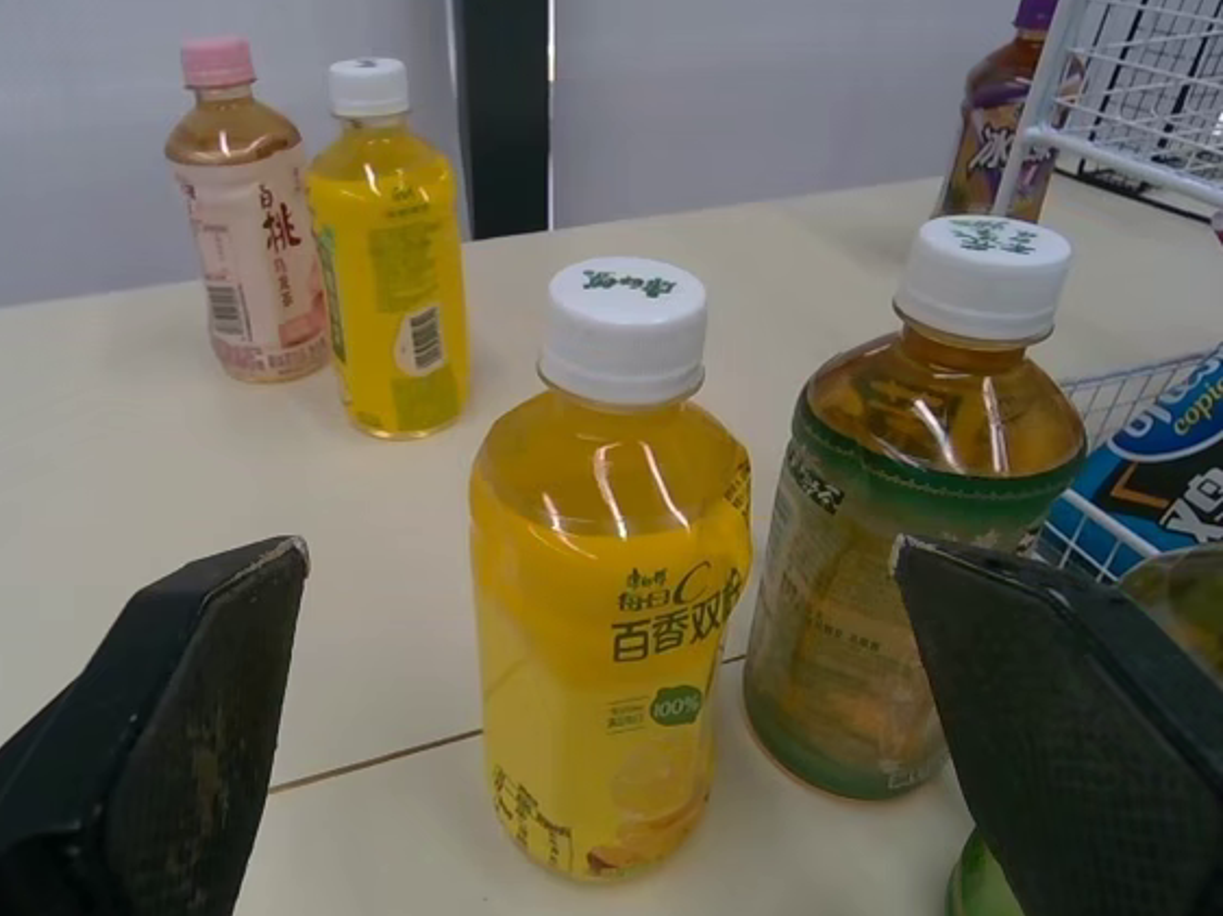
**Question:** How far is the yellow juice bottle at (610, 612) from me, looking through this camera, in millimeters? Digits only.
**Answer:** 167

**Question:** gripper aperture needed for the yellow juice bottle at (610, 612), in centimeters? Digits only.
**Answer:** 5.8

